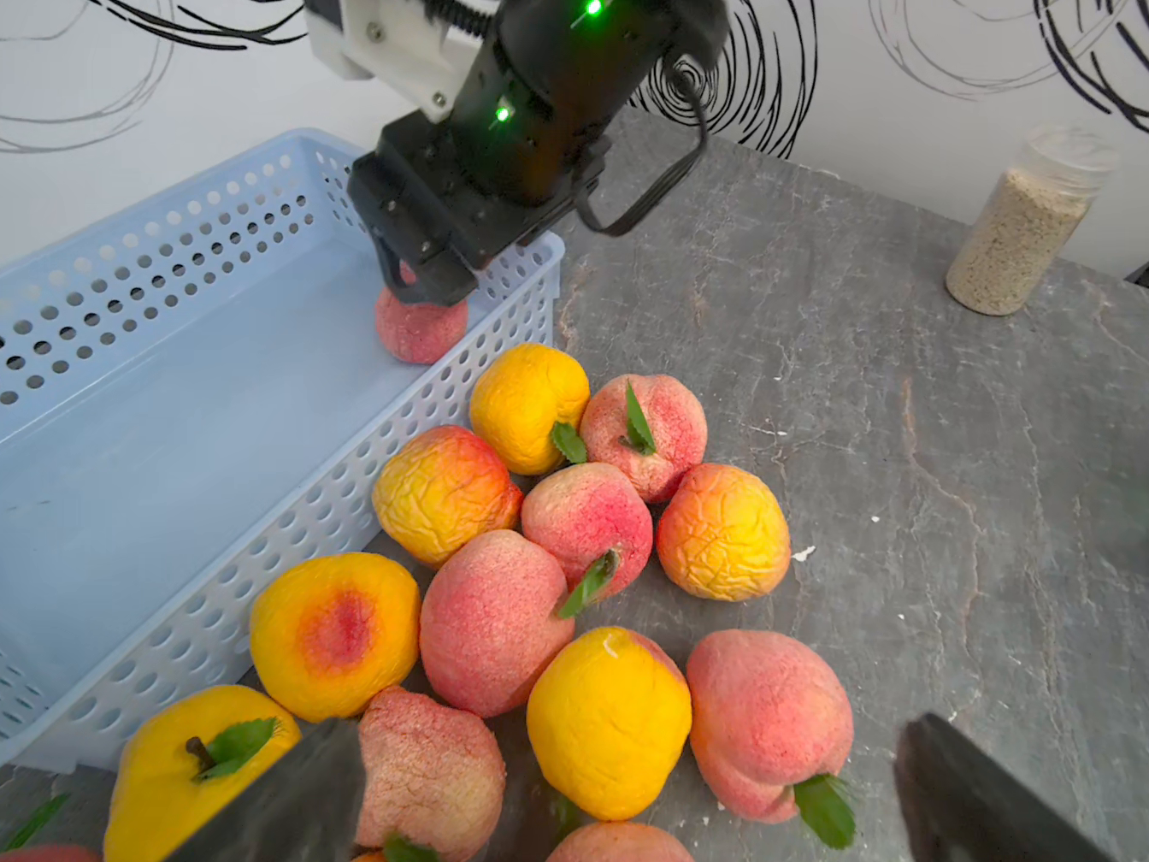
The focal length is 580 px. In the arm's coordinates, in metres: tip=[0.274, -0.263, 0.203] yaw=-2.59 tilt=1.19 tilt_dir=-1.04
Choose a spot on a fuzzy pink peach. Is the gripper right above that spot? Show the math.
Fuzzy pink peach: at (492, 629)
Spot straight below the gripper: (604, 850)
Offset right in the image ≈ -0.048 m
Offset up in the image ≈ 0.068 m
Image right, in the arm's axes = (cos(yaw), sin(yaw)) = (cos(-2.59), sin(-2.59)) = (-0.852, -0.524)
Image up, in the arm's axes = (-sin(yaw), cos(yaw)) = (0.524, -0.852)
Move = offset right × image right + offset up × image up = -0.048 × (-0.852, -0.524) + 0.068 × (0.524, -0.852) = (0.077, -0.033) m
New position = tip + move = (0.274, -0.263) + (0.077, -0.033) = (0.351, -0.296) m
Length of the move = √(0.077² + (-0.033)²) = 0.084 m
Lined up (within 0.02 m)? 0.084 ≥ 0.02, so no
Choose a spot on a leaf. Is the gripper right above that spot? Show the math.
Leaf: at (822, 793)
Spot straight below the gripper: (604, 850)
Offset right in the image ≈ 0.076 m
Offset up in the image ≈ 0.015 m
Image right, in the arm's axes = (cos(yaw), sin(yaw)) = (cos(-2.59), sin(-2.59)) = (-0.852, -0.524)
Image up, in the arm's axes = (-sin(yaw), cos(yaw)) = (0.524, -0.852)
Move = offset right × image right + offset up × image up = 0.076 × (-0.852, -0.524) + 0.015 × (0.524, -0.852) = (-0.057, -0.053) m
New position = tip + move = (0.274, -0.263) + (-0.057, -0.053) = (0.217, -0.316) m
Length of the move = √((-0.057)² + (-0.053)²) = 0.078 m
Lined up (within 0.02 m)? 0.078 ≥ 0.02, so no
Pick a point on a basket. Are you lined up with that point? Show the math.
Basket: at (121, 429)
Spot straight below the gripper: (604, 850)
Offset right in the image ≈ -0.308 m
Offset up in the image ≈ 0.207 m
Image right, in the arm's axes = (cos(yaw), sin(yaw)) = (cos(-2.59), sin(-2.59)) = (-0.852, -0.524)
Image up, in the arm's axes = (-sin(yaw), cos(yaw)) = (0.524, -0.852)
Move = offset right × image right + offset up × image up = -0.308 × (-0.852, -0.524) + 0.207 × (0.524, -0.852) = (0.371, -0.015) m
New position = tip + move = (0.274, -0.263) + (0.371, -0.015) = (0.645, -0.278) m
Length of the move = √(0.371² + (-0.015)²) = 0.371 m
Lined up (within 0.02 m)? 0.371 ≥ 0.02, so no
